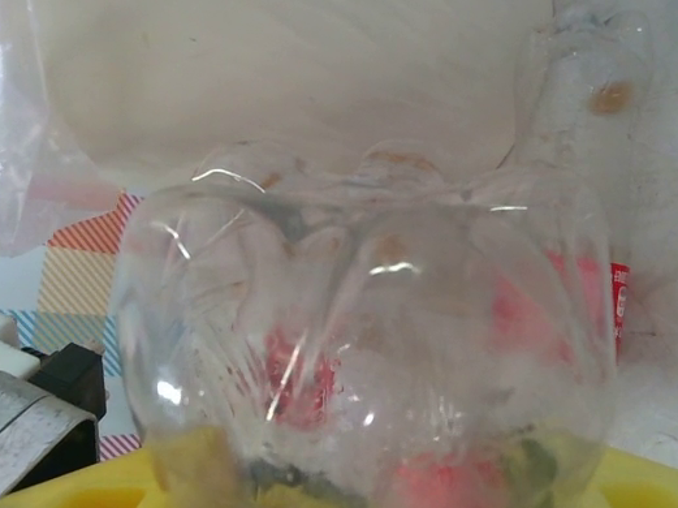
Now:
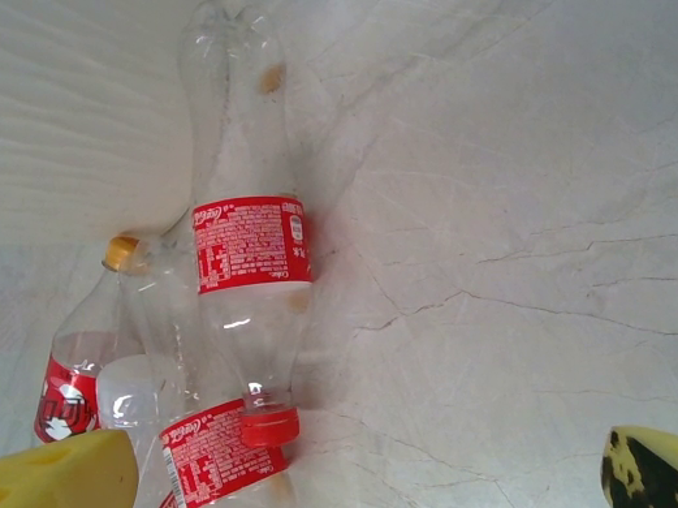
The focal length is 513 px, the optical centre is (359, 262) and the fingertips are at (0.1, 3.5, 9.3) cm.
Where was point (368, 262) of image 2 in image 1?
out of view
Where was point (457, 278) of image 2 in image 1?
out of view
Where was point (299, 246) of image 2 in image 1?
[620, 325]
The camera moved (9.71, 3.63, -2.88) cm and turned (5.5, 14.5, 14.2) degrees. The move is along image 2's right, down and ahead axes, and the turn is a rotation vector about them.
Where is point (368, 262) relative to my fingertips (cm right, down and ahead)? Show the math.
Match in image 1: out of view, so can't triangulate
Estimated depth ≈ 27.7 cm
Right of the camera = (x − centre x) × depth ÷ focal length = (368 − 359) × 27.7 ÷ 513 = 0.5 cm
Down from the camera = (y − centre y) × depth ÷ focal length = (262 − 262) × 27.7 ÷ 513 = 0.0 cm
From the fingertips = (right, down, depth) − fingertips = (0.5, 0.0, 27.7) − (0.1, 3.5, 9.3) = (0.4, -3.5, 18.4) cm
Is that point where the fingertips would close? no
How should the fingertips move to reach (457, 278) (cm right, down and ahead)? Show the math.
Match in image 1: out of view, so can't triangulate
Estimated depth ≈ 24.5 cm
Right of the camera = (x − centre x) × depth ÷ focal length = (457 − 359) × 24.5 ÷ 513 = 4.7 cm
Down from the camera = (y − centre y) × depth ÷ focal length = (278 − 262) × 24.5 ÷ 513 = 0.8 cm
From the fingertips = (right, down, depth) − fingertips = (4.7, 0.8, 24.5) − (0.1, 3.5, 9.3) = (4.6, -2.7, 15.2) cm
Is that point where the fingertips would close? no
